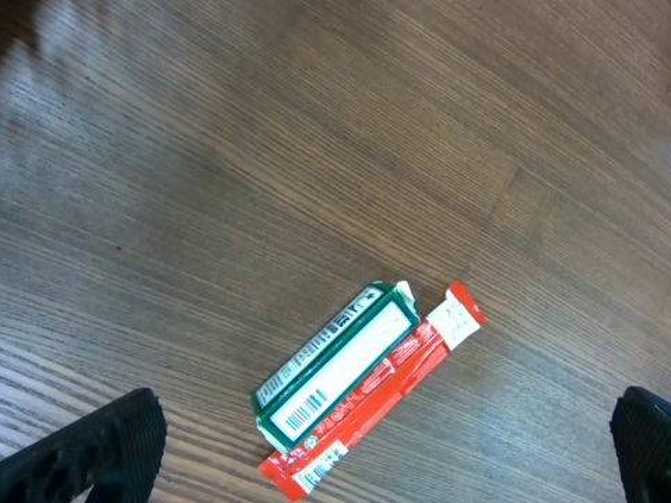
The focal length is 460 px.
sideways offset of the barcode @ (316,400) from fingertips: Left 1.4in
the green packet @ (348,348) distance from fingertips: 5.4in
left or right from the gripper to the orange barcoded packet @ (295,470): Left
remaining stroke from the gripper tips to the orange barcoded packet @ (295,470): 3.9in
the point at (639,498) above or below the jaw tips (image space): Below
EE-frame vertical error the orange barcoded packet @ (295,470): Down 5.6in
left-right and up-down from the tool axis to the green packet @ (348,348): Left 0.8in and down 2.8in
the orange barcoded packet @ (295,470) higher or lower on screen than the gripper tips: Lower
